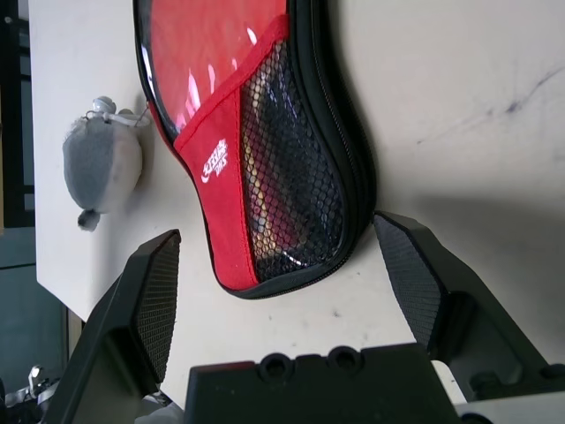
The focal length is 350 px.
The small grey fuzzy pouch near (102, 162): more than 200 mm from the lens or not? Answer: Yep
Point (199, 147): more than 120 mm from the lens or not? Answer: Yep
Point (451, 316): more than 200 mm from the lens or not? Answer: Nope
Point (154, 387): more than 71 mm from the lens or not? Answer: Yep
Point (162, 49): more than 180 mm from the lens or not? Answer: Yep
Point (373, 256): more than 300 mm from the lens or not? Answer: Nope
